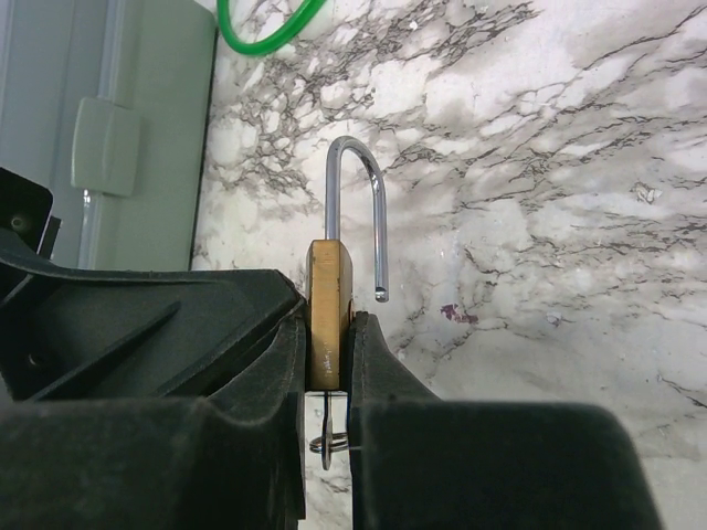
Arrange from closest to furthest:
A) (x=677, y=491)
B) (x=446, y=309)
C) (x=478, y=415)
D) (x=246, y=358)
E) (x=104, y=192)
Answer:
(x=478, y=415) < (x=246, y=358) < (x=677, y=491) < (x=446, y=309) < (x=104, y=192)

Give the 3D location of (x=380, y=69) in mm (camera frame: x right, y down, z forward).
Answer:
(17, -146, 315)

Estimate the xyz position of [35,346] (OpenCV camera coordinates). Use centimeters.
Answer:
(-10.2, 2.5, 13.6)

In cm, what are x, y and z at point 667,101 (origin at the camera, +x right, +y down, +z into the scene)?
(13.5, -7.2, 18.5)

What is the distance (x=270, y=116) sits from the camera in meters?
0.422

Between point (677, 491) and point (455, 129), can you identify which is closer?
point (677, 491)

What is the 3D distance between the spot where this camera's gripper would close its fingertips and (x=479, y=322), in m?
0.119

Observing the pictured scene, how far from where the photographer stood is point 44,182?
0.414 m

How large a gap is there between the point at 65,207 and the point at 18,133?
0.075 meters

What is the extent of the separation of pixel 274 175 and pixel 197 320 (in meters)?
0.296

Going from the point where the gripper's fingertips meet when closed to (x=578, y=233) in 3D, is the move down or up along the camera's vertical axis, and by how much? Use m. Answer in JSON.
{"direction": "up", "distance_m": 0.036}

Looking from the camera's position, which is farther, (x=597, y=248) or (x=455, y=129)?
(x=455, y=129)

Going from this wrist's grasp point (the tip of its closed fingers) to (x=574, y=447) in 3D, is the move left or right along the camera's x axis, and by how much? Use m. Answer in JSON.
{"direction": "right", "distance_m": 0.021}

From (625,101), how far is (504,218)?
0.076 m

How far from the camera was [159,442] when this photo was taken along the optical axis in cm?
3.4

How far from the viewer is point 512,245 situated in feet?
0.758

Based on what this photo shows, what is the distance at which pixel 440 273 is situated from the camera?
0.862ft

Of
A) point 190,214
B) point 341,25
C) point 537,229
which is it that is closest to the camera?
point 537,229

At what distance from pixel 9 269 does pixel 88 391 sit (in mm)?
49

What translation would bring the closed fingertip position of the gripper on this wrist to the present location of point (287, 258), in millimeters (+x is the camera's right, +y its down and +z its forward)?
(-55, -28, 231)

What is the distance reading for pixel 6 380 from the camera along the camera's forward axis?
0.397 ft

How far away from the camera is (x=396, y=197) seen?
29.4 centimetres

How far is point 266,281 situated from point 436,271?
0.154 meters

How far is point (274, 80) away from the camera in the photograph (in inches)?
16.63

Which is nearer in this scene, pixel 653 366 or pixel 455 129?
pixel 653 366

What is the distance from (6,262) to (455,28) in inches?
10.42

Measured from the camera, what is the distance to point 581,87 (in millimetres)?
212
